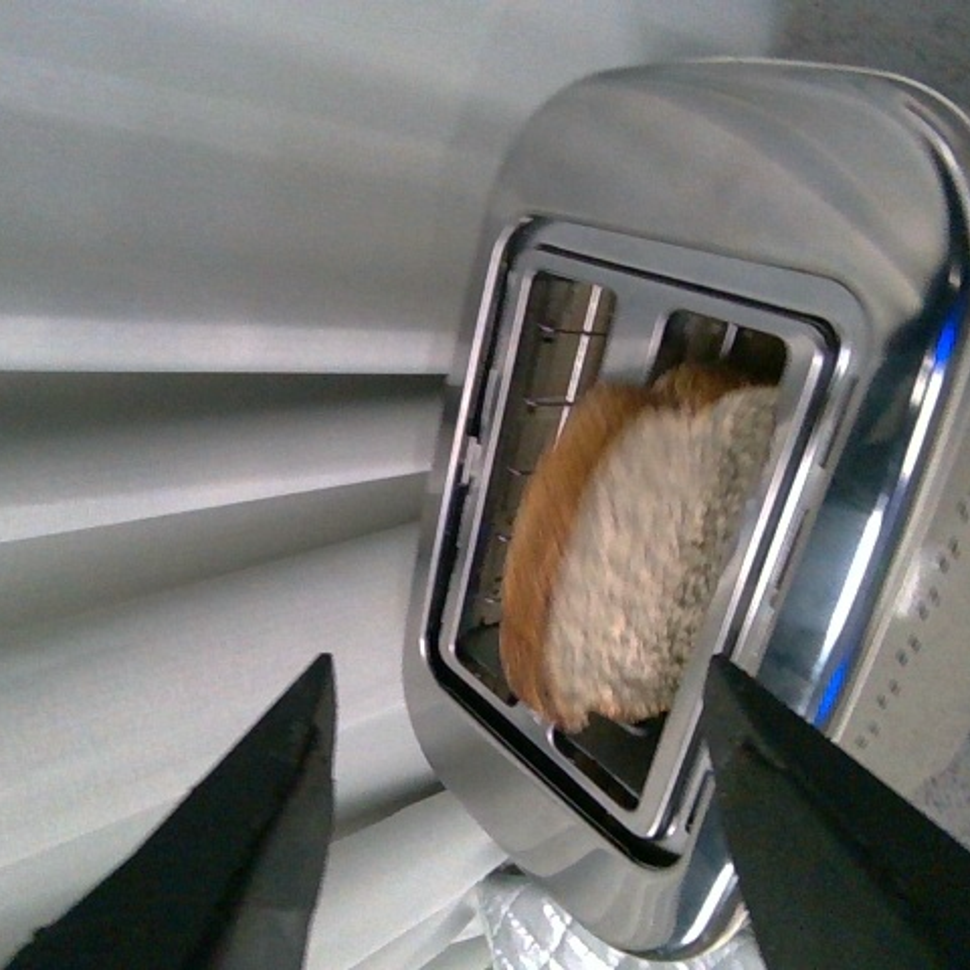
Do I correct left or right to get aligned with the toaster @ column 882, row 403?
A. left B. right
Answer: B. right
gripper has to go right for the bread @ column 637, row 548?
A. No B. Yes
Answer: B. Yes
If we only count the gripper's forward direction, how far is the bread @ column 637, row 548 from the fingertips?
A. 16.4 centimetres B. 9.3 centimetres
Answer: B. 9.3 centimetres
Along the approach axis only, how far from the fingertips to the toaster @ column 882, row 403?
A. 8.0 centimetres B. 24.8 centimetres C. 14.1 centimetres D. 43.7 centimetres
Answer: A. 8.0 centimetres
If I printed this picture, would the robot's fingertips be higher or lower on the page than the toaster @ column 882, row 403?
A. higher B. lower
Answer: B. lower
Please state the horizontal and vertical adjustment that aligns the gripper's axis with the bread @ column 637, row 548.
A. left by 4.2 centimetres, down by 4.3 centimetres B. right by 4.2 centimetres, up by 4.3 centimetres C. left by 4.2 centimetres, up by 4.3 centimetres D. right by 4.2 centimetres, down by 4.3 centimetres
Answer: D. right by 4.2 centimetres, down by 4.3 centimetres
